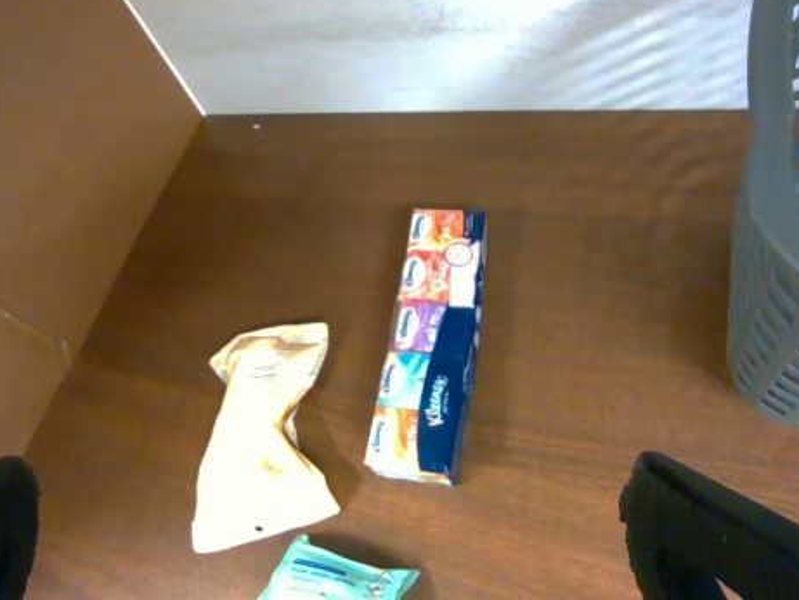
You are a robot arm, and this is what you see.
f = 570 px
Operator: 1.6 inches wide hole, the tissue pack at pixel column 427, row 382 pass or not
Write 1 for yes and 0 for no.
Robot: 0
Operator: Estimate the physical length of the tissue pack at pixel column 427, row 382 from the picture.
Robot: 10.4 inches
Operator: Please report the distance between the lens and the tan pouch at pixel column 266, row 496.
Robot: 20.6 inches
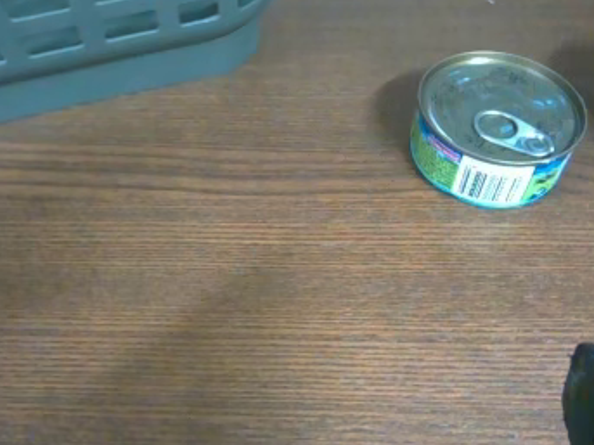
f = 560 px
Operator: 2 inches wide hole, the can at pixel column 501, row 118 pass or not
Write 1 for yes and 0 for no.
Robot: 0
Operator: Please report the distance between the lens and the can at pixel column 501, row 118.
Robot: 10.1 inches
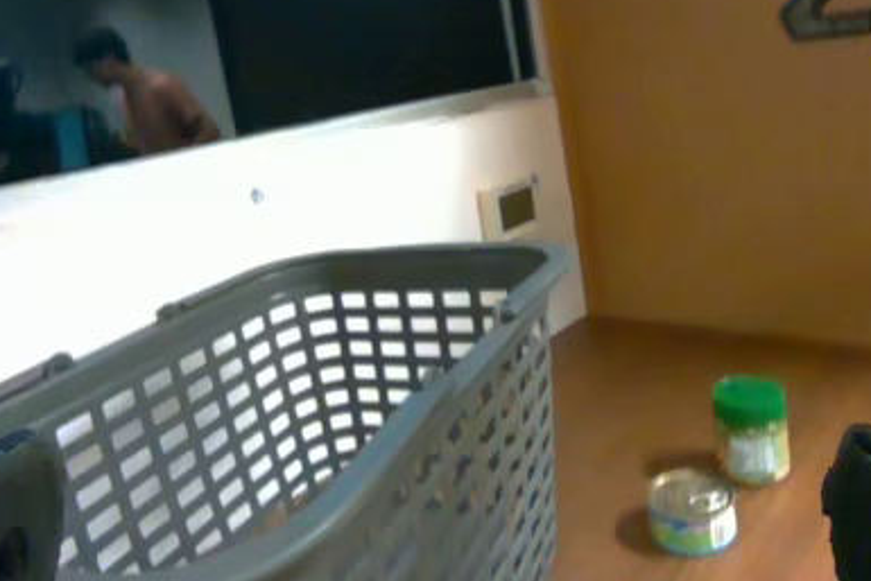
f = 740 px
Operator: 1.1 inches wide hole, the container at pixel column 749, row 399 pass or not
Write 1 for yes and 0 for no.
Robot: 0
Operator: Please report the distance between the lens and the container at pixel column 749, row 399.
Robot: 27.4 inches
